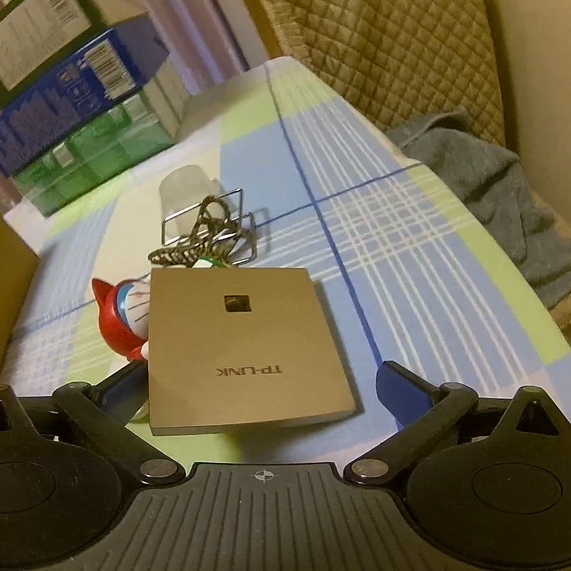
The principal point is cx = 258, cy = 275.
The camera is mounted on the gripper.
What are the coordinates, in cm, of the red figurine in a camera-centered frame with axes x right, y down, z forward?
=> -7.5, 2.2, 17.6
